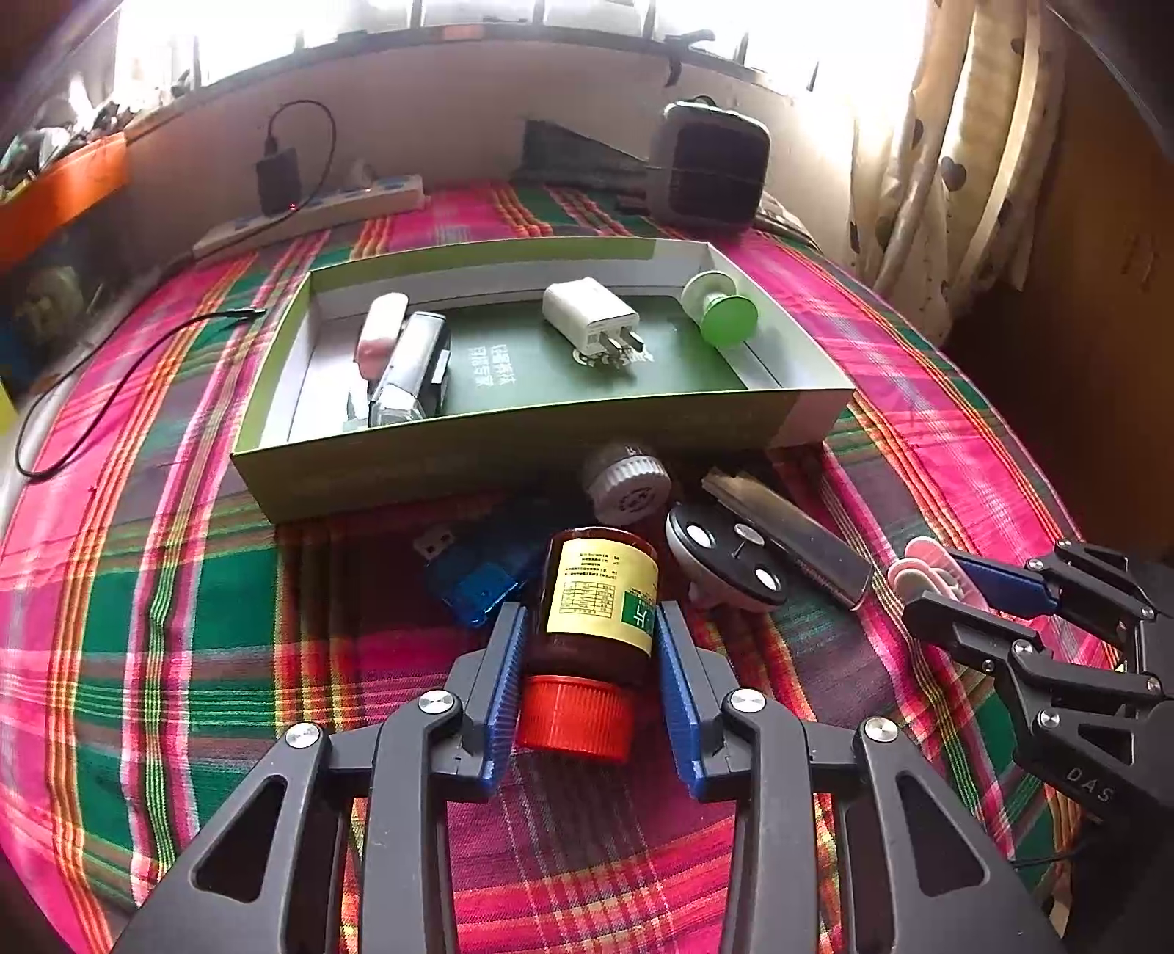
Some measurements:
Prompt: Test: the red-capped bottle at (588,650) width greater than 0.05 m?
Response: No.

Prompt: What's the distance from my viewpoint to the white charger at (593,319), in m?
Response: ~0.20 m.

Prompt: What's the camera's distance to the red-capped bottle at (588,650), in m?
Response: ~0.10 m.

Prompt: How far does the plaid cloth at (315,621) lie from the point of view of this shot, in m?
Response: ~0.12 m.

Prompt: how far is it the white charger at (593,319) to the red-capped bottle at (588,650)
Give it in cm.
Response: ~15 cm.

